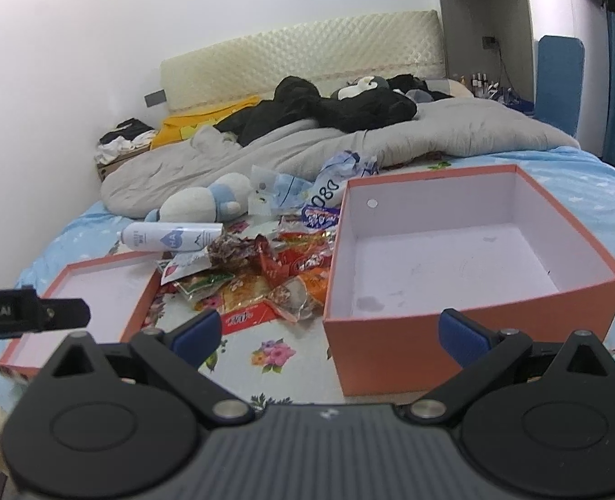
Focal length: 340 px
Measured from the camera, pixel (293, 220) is 71.9 centimetres away.
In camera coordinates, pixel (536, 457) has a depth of 3.7 centimetres.
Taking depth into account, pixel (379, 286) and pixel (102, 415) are 45.8 centimetres apart.
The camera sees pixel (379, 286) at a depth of 48.5 centimetres.
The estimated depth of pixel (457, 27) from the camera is 162.9 centimetres.
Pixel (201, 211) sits 67.3 centimetres from the camera.
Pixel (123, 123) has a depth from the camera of 201.5 centimetres.
